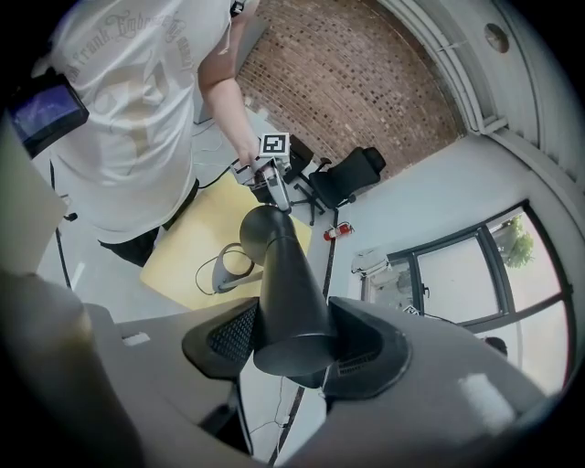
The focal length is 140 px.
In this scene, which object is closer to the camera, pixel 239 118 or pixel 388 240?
pixel 239 118

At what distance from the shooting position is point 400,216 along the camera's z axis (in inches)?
53.38

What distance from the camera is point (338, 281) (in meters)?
1.593

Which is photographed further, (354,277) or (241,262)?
(354,277)

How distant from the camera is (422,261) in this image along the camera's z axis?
1139 millimetres

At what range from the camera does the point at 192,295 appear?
1.250 feet

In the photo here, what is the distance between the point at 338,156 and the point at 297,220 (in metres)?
1.569

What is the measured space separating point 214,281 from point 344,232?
5.834ft

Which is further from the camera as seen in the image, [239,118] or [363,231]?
[363,231]

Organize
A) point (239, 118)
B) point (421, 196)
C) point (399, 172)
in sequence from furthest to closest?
point (399, 172)
point (421, 196)
point (239, 118)

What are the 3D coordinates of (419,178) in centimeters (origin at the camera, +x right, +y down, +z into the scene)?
(156.4, -66.8, 133.4)

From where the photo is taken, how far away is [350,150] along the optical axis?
1.691 m

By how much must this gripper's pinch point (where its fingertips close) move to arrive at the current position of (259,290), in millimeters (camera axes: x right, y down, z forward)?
(-138, 184, 419)

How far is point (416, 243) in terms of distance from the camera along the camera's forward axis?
1207mm

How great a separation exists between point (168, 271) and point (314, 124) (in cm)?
208.6

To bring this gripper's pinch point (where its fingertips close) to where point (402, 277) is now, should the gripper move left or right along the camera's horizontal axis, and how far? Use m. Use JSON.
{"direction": "right", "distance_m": 1.277}

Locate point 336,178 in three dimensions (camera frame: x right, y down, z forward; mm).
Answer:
(558, -707, 1741)

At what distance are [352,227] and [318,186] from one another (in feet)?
2.376

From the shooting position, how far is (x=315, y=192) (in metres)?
1.571

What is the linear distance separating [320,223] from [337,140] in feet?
4.048

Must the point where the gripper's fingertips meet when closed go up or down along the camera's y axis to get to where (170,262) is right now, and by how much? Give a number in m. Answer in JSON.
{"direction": "down", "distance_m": 0.054}

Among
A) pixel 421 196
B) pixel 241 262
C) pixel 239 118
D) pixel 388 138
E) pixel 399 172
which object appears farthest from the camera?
pixel 399 172

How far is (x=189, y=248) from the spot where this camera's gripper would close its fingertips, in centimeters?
49.6

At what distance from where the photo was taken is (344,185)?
5.666 feet

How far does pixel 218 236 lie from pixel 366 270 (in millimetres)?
1480

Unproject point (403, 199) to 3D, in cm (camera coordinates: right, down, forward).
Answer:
(132.8, -39.1, 141.9)

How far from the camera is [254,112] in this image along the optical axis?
5.245 ft
